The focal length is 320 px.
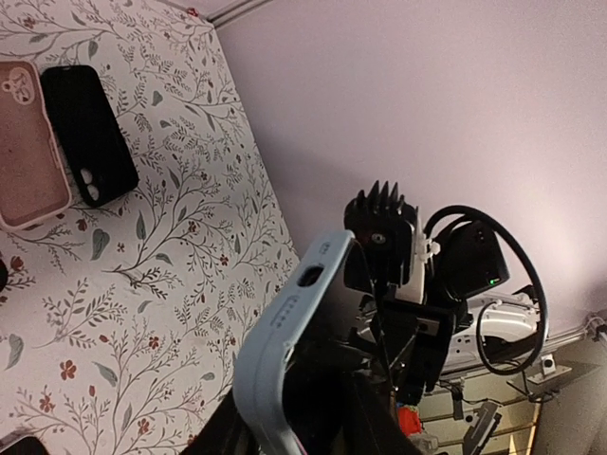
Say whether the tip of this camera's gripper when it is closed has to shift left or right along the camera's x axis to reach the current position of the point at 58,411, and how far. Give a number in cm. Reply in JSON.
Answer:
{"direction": "left", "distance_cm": 19.0}

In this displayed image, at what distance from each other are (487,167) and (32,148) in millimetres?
747

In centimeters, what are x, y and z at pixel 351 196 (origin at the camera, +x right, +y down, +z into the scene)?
(11.1, -5.8, 69.9)

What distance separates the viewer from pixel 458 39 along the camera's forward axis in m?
0.538

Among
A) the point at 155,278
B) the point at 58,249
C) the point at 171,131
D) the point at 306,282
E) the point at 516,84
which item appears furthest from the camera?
the point at 516,84

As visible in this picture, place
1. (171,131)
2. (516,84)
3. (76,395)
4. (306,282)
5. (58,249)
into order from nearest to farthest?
(306,282), (76,395), (58,249), (171,131), (516,84)

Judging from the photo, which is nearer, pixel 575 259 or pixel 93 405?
pixel 93 405

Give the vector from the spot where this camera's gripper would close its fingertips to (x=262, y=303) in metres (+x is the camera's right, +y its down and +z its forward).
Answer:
(-0.064, 0.082, 0.430)

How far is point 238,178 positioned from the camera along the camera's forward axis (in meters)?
0.558

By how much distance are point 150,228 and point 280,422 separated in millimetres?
321

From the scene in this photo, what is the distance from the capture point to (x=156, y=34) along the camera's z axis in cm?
41.0

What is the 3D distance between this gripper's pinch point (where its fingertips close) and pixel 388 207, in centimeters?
9.0

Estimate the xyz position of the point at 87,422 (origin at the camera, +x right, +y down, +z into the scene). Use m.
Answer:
(-0.177, 0.165, 0.193)

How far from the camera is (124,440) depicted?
0.712ft

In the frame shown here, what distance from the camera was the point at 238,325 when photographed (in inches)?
17.43

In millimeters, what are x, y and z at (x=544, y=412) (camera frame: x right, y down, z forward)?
(3816, 2965, 3443)

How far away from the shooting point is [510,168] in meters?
0.591

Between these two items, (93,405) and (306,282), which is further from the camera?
(93,405)

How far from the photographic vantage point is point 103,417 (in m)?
0.209

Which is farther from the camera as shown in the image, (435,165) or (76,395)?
(435,165)

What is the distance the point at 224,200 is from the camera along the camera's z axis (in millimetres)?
497

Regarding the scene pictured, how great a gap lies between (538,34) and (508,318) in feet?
1.953

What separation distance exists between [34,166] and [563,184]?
898 millimetres

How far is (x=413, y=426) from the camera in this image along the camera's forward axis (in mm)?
755

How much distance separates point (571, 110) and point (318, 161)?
59.9 centimetres

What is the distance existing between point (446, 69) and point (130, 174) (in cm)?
60.4

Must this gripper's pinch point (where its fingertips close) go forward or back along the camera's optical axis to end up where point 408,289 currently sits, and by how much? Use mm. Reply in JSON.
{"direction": "forward", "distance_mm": 101}
